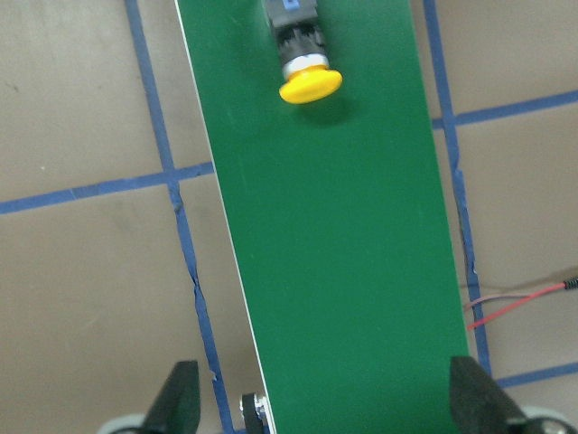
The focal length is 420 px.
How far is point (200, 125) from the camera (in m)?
0.349
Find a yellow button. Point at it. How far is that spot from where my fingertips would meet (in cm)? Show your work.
Where the fingertips would meet: at (322, 371), depth: about 16.0 cm
Yellow button: at (310, 85), depth: about 24.4 cm
Forward = object depth - fingertip depth = 24.4 - 16.0 = 8.4 cm
Right of the fingertips: about -0.2 cm
Down from the fingertips: about -13.5 cm
Straight-line distance = sqrt(forward^2 + right^2 + down^2) = sqrt(8.4^2 + (-0.2)^2 + (-13.5)^2) = 15.9 cm
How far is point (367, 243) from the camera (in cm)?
29.0
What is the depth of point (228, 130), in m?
0.280
